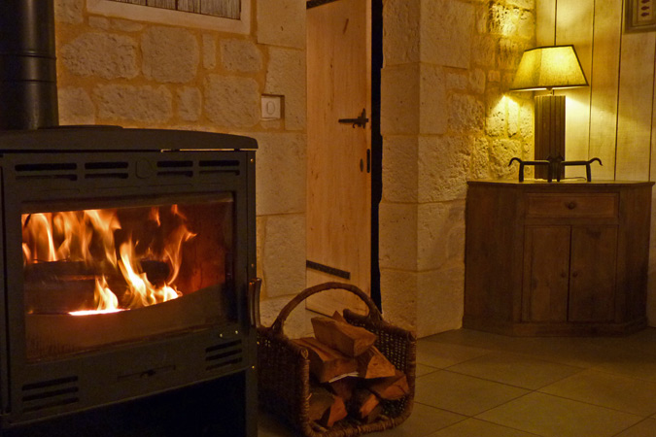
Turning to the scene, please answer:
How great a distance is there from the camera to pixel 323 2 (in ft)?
13.4

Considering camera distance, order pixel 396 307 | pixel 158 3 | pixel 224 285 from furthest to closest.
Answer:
pixel 396 307
pixel 158 3
pixel 224 285

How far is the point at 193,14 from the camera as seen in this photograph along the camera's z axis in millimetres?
2617

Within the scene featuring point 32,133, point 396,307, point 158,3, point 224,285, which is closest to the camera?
point 32,133

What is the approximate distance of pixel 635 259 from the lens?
3.75 metres

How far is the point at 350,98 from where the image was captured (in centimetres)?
395

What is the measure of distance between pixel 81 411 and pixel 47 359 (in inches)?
5.8

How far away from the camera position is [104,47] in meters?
2.41

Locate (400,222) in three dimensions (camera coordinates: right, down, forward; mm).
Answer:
(364, 22, 3662)

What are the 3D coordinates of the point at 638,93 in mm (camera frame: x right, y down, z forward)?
(1648, -662, 3883)

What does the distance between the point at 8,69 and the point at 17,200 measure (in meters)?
0.52

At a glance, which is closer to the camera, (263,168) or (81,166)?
(81,166)

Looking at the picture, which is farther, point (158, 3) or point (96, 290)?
point (158, 3)

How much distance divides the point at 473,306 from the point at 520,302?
0.87 ft

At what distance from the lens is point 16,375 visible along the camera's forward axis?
164cm

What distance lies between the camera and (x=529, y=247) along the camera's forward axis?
145 inches

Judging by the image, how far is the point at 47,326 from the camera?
171cm

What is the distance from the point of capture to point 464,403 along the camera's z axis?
2719 mm

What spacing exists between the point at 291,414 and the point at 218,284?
1.99 ft

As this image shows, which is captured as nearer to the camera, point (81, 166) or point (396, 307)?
point (81, 166)

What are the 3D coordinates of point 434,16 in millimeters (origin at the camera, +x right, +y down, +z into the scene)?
(521, -983, 3570)

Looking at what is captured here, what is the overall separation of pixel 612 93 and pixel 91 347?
127 inches

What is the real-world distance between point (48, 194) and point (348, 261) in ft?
8.29
